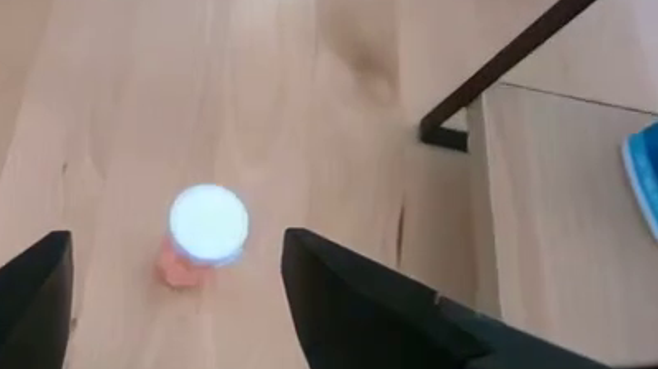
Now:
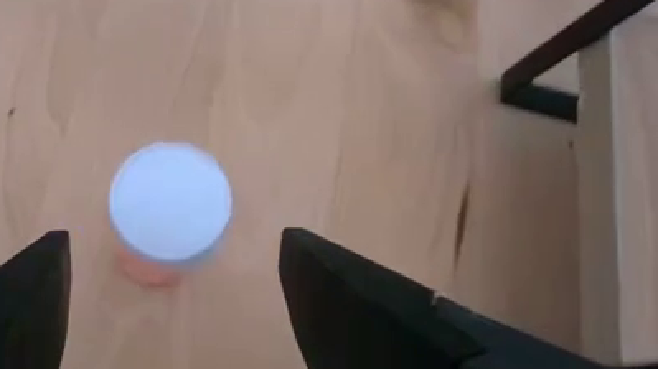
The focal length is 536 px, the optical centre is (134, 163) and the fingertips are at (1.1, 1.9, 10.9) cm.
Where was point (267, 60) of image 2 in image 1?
[252, 116]
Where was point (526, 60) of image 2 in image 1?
[438, 108]
